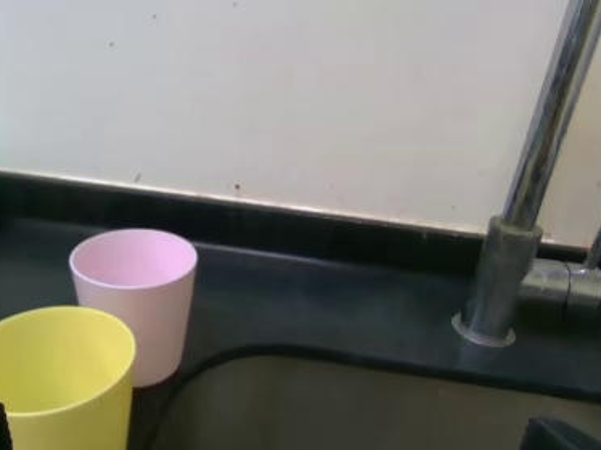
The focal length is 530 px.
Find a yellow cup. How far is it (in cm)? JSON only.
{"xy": [49, 362], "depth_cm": 27.1}
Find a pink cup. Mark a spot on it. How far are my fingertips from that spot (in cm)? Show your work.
Where the fingertips would meet: at (270, 417), depth ≈ 9.9 cm
Pink cup: at (134, 264), depth ≈ 35.6 cm
Ahead = object depth - fingertip depth = 35.6 - 9.9 = 25.7 cm
Right of the fingertips ≈ -9.1 cm
Down from the fingertips ≈ -2.5 cm
Straight-line distance = sqrt(ahead^2 + right^2 + down^2) = sqrt(25.7^2 + (-9.1)^2 + (-2.5)^2) = 27.4 cm
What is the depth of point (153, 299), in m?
0.301
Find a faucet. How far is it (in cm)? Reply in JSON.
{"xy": [516, 275], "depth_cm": 38.1}
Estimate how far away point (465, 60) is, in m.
0.425
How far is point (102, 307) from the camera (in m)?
0.303
